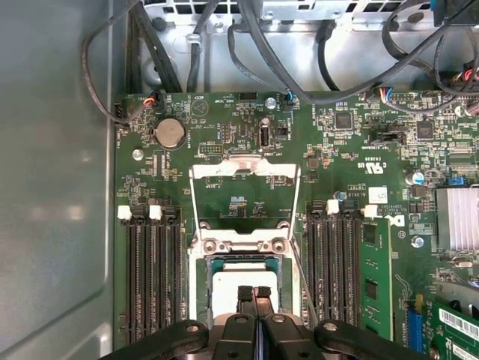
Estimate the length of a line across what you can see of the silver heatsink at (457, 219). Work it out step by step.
Physical size ≈ 4.1 cm
Opposite edges: (457, 188), (457, 250)
Size in pixels = 250 - 188 = 62 px
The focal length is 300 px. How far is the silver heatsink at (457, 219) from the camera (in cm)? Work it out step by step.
Distance from the camera = focal length × physical size / size in pixels = 300 × 4.1 / 62 = 19.8 cm
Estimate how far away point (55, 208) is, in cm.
14.6
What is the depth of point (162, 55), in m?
0.223
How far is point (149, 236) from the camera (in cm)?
20.1
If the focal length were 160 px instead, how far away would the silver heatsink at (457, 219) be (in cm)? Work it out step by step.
Distance from the camera = focal length × physical size / size in pixels = 160 × 4.1 / 62 = 10.6 cm
